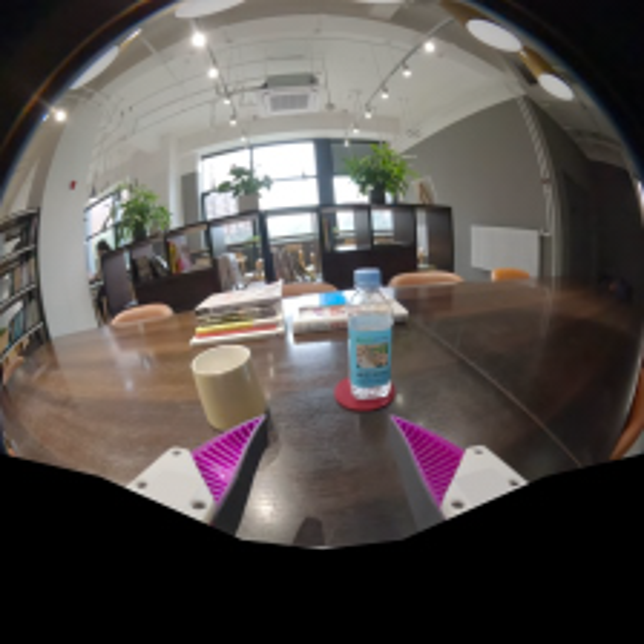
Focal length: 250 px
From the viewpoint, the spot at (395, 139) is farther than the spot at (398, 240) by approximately 3.2 m.
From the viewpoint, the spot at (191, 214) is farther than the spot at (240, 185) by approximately 3.8 m.
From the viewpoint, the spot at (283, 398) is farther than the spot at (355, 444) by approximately 0.1 m.
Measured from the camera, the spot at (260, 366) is 0.5 m away.
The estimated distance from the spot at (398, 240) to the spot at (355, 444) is 2.1 m.
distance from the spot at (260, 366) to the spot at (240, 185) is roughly 1.8 m
